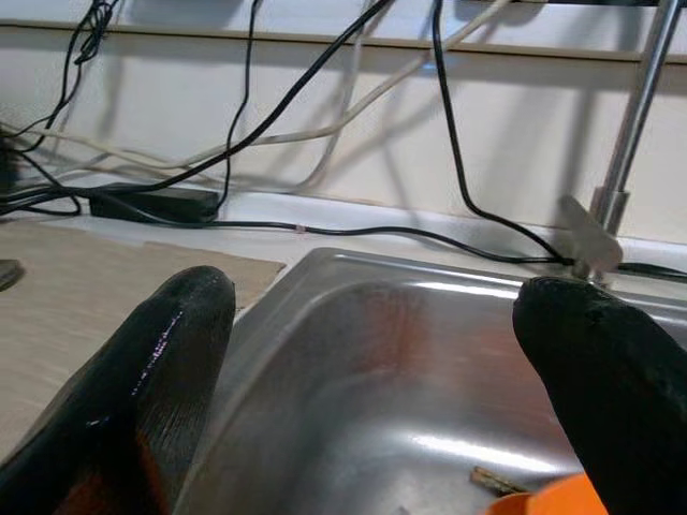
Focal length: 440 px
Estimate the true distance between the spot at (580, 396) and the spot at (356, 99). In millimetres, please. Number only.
419

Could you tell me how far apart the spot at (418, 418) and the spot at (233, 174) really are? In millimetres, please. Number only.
341

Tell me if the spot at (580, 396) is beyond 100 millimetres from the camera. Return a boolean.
False

